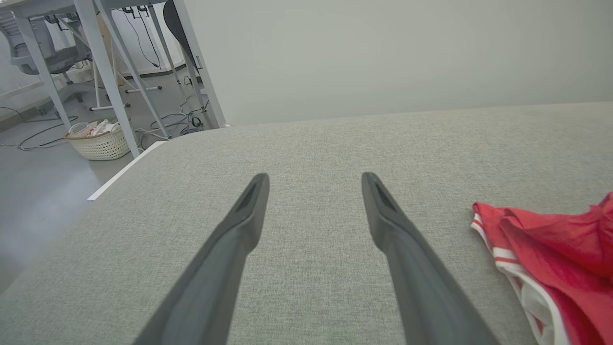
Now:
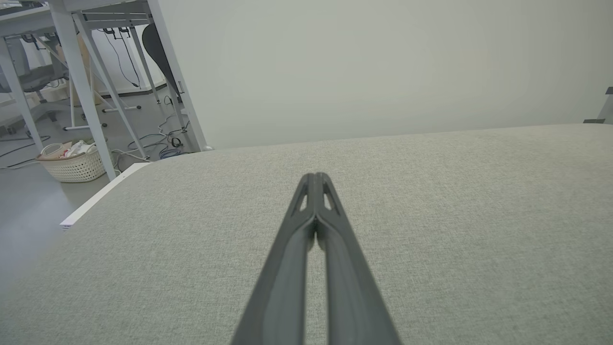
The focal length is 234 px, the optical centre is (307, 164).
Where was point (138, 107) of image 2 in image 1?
[159, 87]
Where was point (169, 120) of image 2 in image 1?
[189, 100]
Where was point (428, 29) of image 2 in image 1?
out of view
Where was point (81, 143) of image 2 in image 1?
[106, 122]
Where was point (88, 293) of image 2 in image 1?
[109, 266]
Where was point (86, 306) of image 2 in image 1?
[107, 280]
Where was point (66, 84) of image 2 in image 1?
[90, 65]
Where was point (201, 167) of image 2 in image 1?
[220, 143]
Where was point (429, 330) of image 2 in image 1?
hidden
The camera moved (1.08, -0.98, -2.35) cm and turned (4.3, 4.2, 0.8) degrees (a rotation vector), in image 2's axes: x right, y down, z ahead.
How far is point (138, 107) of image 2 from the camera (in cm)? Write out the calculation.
In image 1: (159, 87)
Lens distortion: small
With the camera's turn undone = (159, 87) rotated by (-4.3, -4.2, -0.8) degrees = (136, 105)
Disparity in x = 136 - 138 = -2 px, too small to triangulate
Depth ≈ 235.9 cm
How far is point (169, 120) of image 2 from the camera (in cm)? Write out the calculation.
In image 1: (189, 100)
Lens distortion: small
With the camera's turn undone = (189, 100) rotated by (-4.3, -4.2, -0.8) degrees = (168, 118)
Disparity in y = 118 - 120 = -2 px, too small to triangulate
Depth ≈ 196.4 cm
